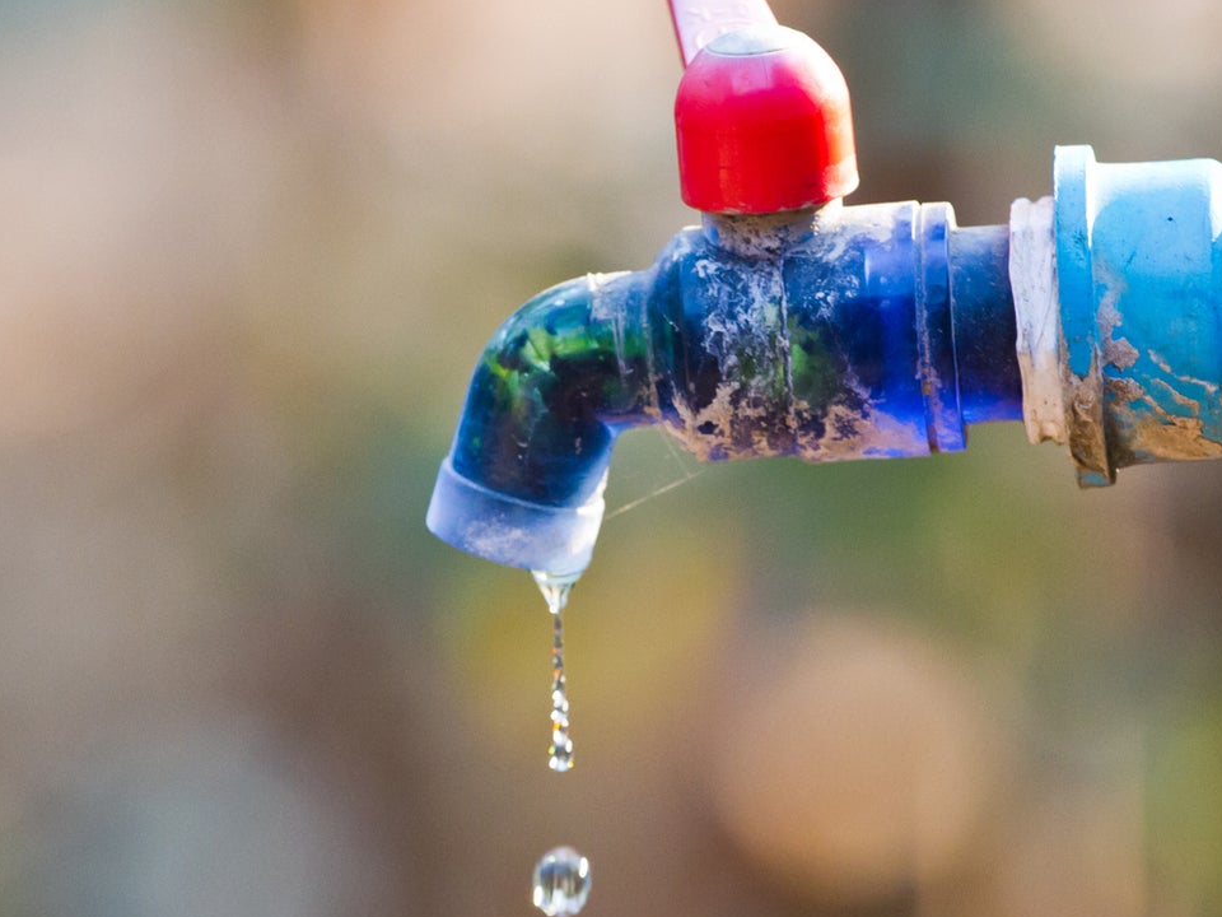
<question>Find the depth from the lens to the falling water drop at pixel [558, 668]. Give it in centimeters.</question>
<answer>About 42.9 centimeters from the camera.</answer>
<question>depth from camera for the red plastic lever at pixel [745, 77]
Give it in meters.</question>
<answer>Its depth is about 0.351 meters.</answer>
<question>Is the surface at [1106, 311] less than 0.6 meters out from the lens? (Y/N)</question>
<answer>Y</answer>
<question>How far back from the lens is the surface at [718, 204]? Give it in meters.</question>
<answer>I'd estimate 0.349 meters.</answer>
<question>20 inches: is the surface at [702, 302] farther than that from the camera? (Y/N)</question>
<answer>N</answer>
